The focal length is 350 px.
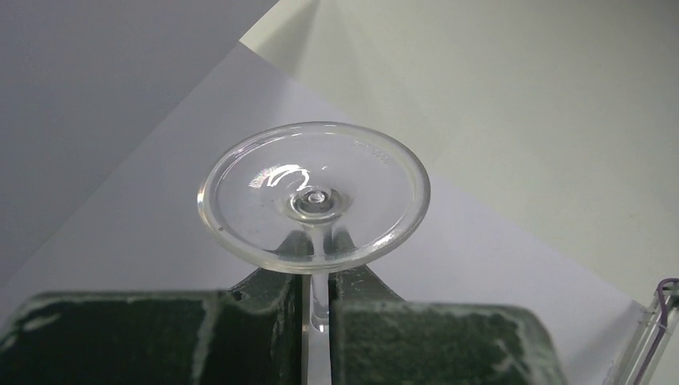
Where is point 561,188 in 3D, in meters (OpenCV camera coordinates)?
(0.532, -0.014, 0.816)

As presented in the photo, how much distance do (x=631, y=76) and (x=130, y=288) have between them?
1.310 meters

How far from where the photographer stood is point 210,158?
0.731 m

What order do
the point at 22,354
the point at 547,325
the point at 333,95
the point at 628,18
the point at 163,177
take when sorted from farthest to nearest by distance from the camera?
1. the point at 628,18
2. the point at 333,95
3. the point at 163,177
4. the point at 547,325
5. the point at 22,354

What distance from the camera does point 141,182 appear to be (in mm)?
717

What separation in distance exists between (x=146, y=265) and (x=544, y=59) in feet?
3.582

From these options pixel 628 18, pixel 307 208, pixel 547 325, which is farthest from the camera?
pixel 628 18

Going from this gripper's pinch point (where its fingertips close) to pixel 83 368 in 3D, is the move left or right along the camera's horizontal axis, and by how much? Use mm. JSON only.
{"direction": "left", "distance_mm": 16}

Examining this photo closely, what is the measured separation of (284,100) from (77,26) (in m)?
0.378

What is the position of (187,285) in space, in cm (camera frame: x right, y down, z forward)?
(-28.7, 17.4, 65.5)

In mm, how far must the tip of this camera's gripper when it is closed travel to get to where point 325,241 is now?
45

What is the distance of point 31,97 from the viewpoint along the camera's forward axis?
51.5 centimetres

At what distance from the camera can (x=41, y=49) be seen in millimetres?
489

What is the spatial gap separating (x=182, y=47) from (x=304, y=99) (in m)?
0.266

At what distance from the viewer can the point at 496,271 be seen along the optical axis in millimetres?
655

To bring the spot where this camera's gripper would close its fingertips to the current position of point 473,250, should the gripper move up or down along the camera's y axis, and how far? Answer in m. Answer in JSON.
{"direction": "down", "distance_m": 0.091}

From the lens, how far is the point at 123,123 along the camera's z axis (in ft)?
2.226

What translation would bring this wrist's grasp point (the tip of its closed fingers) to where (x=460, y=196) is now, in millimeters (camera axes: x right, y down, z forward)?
(253, -15, 553)

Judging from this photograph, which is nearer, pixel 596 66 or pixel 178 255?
pixel 178 255

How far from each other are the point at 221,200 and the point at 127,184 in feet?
2.403

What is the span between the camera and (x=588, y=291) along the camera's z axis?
641 mm

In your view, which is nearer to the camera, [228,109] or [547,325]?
[547,325]

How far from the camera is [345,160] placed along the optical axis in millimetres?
128

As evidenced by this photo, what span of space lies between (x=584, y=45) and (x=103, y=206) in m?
1.268

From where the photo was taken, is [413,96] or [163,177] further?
[413,96]

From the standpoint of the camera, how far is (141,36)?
1.981ft

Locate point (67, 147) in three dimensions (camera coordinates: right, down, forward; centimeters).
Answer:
(-48.2, -8.3, 60.8)
